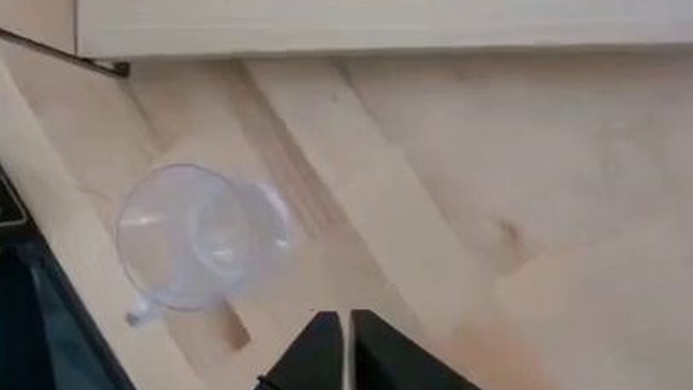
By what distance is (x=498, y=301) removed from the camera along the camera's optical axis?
327 millimetres

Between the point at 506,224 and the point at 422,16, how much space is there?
0.12m

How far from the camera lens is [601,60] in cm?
31.8

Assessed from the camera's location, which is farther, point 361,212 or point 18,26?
point 18,26

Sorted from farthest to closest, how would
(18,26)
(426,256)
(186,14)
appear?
(18,26), (426,256), (186,14)

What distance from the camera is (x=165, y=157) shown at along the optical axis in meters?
0.35

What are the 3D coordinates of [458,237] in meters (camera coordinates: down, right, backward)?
(0.025, 0.064, -0.329)

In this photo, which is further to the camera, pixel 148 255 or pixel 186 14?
pixel 148 255

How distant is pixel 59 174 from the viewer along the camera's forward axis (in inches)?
14.34

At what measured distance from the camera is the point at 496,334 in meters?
0.33

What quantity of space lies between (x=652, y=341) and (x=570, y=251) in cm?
6.5

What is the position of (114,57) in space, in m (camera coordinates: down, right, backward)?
(-0.079, -0.134, -0.313)

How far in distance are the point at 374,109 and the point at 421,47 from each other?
0.181 feet

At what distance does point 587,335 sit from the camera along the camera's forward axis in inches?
12.60

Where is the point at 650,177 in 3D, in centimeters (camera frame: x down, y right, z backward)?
(-0.8, 16.2, -31.5)

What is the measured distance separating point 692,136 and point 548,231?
0.09 meters

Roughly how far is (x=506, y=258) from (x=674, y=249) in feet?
0.28

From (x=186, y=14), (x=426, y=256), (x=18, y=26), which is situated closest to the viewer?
(x=186, y=14)

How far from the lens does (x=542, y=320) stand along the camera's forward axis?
1.061ft

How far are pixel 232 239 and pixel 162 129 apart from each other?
0.279 ft

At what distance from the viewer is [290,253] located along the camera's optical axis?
343mm

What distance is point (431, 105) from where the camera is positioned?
0.33 meters
